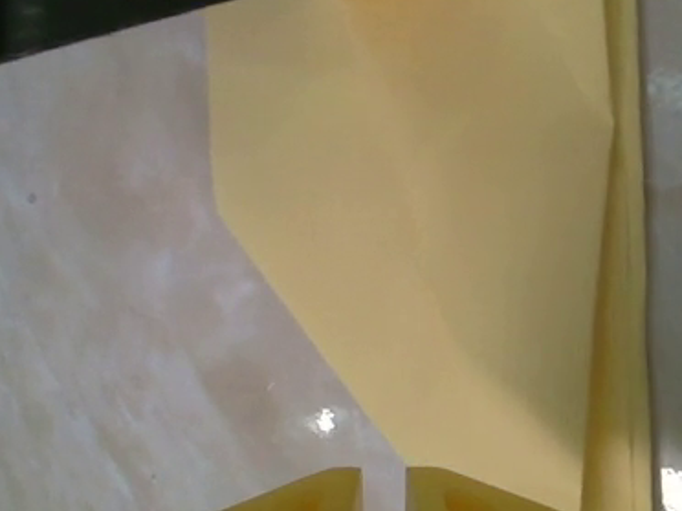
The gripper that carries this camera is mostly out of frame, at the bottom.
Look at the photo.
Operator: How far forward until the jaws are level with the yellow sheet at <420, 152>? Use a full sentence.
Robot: Along where the gripper points, the separation between its tips and the yellow sheet at <420, 152> is 2.0 inches.
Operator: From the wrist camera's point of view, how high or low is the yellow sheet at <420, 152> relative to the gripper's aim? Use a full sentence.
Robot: The up/down move of the end effector in its own frame that lines it up with the yellow sheet at <420, 152> is 1.2 inches up.
